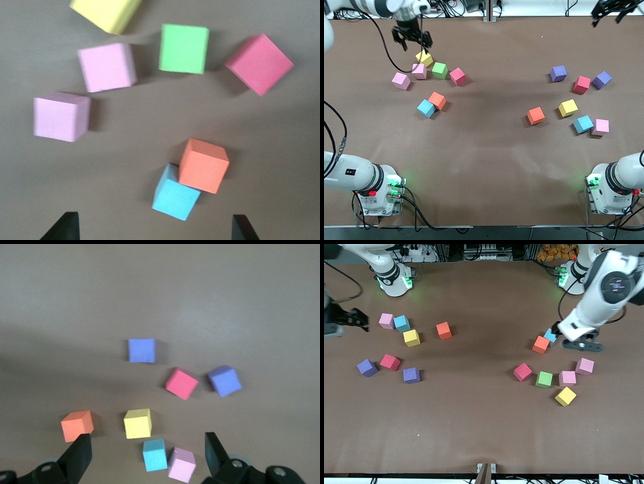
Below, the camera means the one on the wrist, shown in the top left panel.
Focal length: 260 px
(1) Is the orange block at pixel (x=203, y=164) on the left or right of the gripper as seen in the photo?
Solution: right
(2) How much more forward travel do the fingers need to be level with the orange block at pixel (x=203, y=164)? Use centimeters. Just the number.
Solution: 23.6
